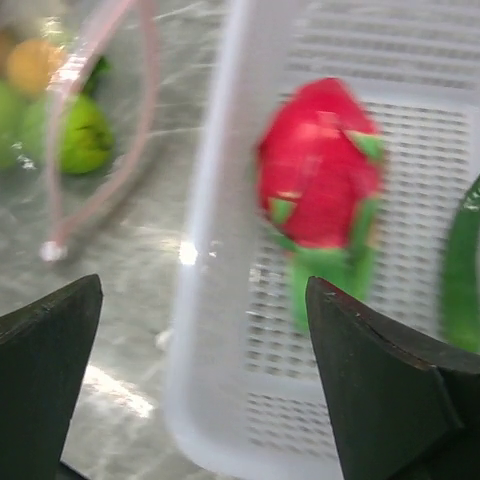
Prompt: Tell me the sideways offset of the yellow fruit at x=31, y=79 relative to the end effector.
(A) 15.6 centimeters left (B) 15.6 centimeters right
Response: A

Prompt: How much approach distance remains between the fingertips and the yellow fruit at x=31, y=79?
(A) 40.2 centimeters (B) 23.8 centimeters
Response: B

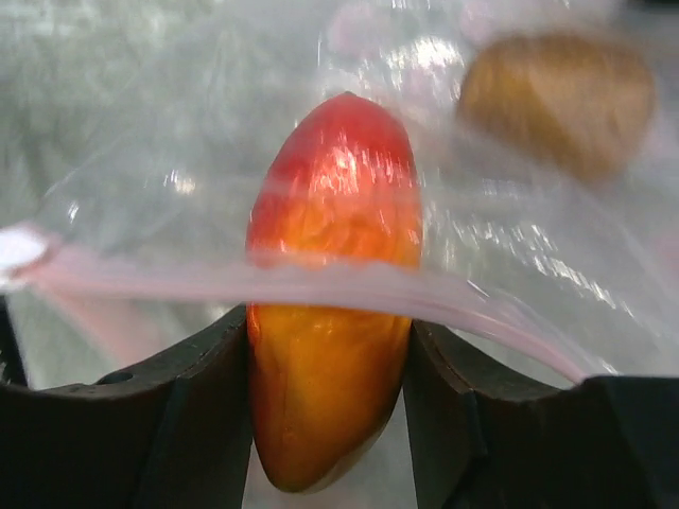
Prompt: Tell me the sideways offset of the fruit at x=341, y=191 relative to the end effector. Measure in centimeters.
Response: 0.4 centimeters right.

